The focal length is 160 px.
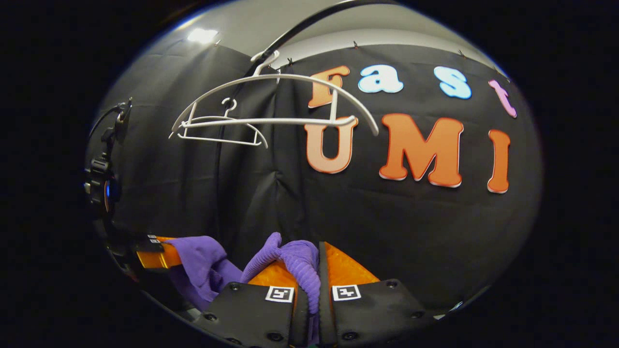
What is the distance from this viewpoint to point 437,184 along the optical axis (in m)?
0.481

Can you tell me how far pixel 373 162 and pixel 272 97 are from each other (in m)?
0.949

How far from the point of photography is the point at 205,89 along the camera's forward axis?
2.179 ft

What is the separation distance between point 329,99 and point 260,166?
2.169ft

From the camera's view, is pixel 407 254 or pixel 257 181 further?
pixel 257 181

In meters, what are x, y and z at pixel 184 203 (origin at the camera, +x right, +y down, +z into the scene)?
(-0.667, 0.153, 0.610)

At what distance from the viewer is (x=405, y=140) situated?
0.571 meters

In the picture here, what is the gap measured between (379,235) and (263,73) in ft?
5.080

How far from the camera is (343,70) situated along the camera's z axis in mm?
745

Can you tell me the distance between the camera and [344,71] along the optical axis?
2.439 feet

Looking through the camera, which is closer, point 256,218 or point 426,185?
point 426,185

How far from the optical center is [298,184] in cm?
100.4

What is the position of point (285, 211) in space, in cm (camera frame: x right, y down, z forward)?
(-18.1, 27.3, 105.9)

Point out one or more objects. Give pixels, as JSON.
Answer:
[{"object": "white hangers", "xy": [270, 104]}]

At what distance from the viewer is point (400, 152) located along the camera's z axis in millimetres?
588

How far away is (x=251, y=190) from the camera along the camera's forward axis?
37.57 inches

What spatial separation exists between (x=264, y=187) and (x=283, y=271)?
3.193 ft
